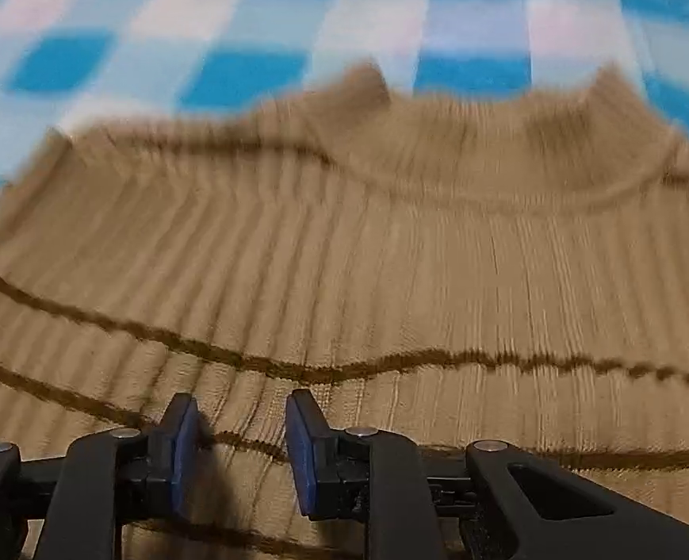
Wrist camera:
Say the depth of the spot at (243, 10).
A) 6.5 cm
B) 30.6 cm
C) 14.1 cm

B

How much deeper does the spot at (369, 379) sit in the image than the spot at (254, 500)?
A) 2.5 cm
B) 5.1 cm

A

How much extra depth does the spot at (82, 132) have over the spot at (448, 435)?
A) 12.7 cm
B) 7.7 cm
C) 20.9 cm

B

